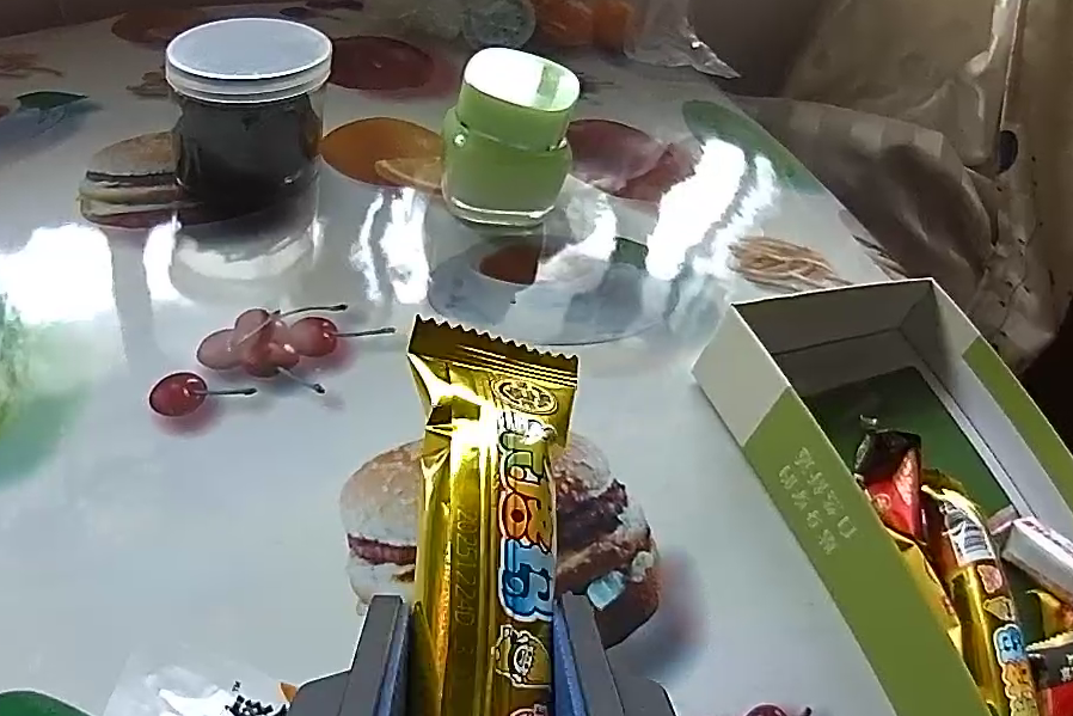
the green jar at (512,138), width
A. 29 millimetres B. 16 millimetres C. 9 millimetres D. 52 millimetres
D.

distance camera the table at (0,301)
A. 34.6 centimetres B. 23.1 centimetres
B.

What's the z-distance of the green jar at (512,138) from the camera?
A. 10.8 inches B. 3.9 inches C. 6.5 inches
A.

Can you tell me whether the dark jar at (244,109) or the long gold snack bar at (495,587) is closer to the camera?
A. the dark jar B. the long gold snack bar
B.

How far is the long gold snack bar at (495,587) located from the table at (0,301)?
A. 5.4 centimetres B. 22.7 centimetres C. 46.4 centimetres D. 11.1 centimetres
B.

